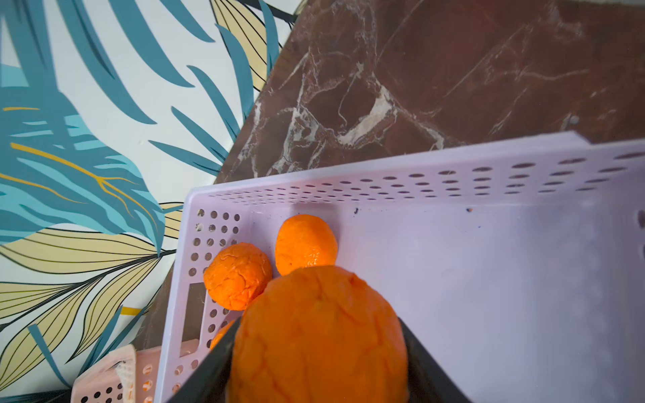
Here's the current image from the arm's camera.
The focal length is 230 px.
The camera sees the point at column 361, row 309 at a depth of 7 centimeters.
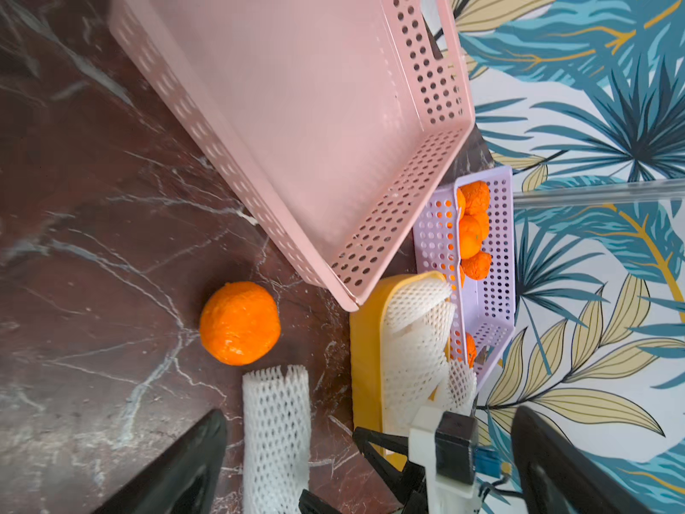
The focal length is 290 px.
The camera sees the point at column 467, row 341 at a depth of 48 centimeters.
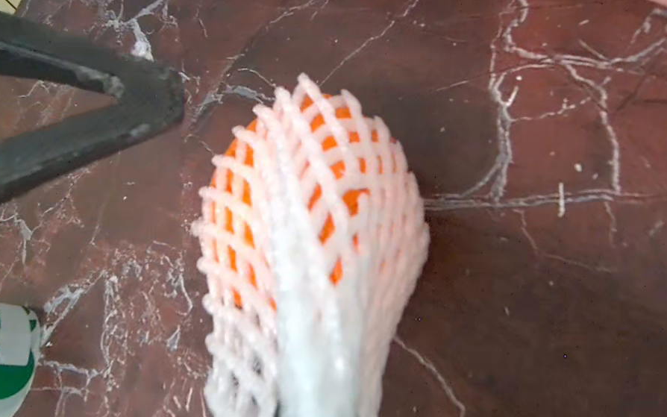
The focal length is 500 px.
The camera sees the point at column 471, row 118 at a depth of 17 centimeters.
